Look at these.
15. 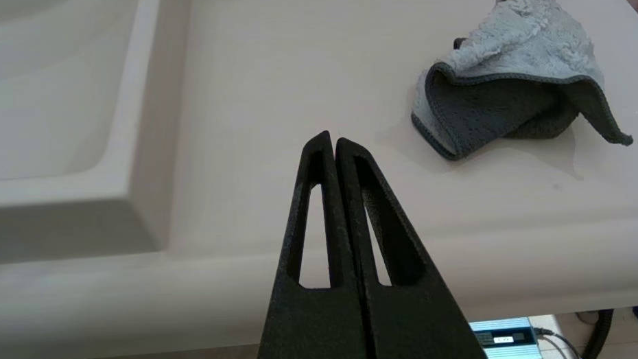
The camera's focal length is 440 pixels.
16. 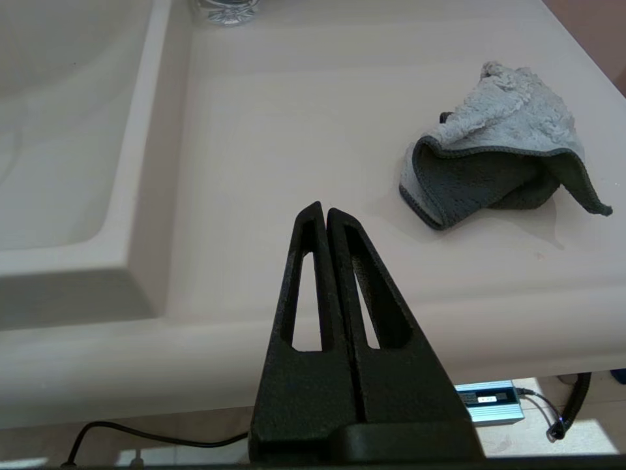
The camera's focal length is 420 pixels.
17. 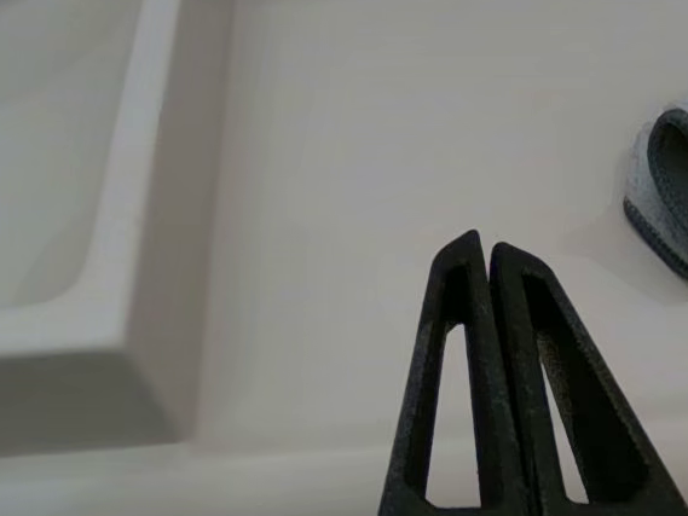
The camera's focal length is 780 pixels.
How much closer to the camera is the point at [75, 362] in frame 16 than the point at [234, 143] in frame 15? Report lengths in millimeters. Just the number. 57
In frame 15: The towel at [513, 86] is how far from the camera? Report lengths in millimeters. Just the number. 261
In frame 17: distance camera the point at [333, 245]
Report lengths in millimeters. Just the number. 285
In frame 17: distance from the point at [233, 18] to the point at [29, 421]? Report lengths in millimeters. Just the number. 211
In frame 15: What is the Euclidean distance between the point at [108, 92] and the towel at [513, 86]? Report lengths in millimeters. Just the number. 285
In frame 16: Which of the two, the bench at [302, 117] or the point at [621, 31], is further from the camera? point at [621, 31]
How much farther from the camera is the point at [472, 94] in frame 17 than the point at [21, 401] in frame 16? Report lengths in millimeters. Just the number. 102
